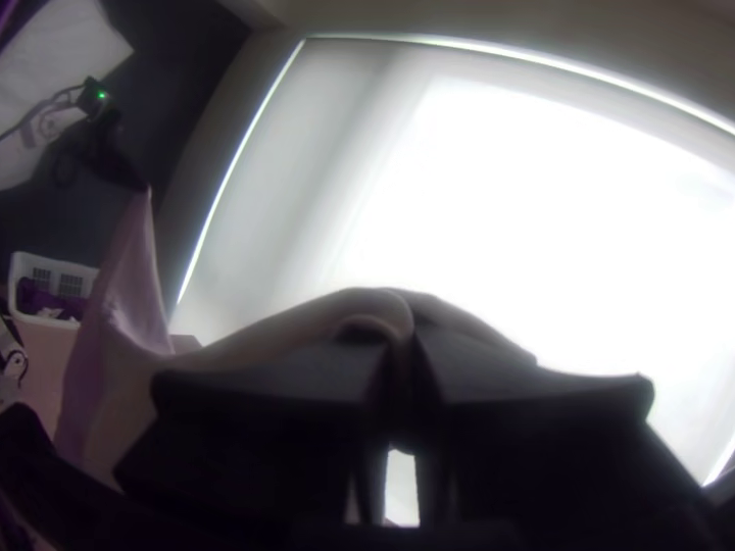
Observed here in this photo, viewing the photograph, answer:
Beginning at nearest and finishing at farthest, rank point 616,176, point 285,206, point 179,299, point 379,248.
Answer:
point 616,176 → point 379,248 → point 285,206 → point 179,299

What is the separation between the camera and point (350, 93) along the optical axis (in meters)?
1.08

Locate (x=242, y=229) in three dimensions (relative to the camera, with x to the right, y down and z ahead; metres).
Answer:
(-0.469, -0.163, 1.245)

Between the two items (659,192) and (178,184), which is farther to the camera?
(178,184)

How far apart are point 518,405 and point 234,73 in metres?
1.98

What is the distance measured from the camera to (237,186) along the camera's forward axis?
1310mm

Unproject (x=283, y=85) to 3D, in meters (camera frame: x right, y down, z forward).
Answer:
(-0.373, -0.781, 1.285)

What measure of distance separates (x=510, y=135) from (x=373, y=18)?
767 millimetres

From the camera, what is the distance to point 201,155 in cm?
152.3

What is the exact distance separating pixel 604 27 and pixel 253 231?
133.5 centimetres

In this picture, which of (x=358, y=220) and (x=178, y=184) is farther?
(x=178, y=184)

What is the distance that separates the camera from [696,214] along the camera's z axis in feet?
1.70

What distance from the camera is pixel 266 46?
142.9 cm

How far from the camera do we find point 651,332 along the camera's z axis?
0.57 meters

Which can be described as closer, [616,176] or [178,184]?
[616,176]

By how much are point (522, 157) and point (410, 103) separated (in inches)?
15.20

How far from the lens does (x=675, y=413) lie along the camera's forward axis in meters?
0.51

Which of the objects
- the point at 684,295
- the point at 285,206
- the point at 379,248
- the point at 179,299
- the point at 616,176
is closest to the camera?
the point at 684,295

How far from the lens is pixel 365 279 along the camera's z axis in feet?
3.10

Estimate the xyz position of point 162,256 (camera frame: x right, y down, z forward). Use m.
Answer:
(-1.052, -0.066, 1.578)

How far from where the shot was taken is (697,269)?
0.51 meters

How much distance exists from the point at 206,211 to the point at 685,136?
1709 millimetres

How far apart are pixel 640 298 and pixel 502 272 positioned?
1.088ft
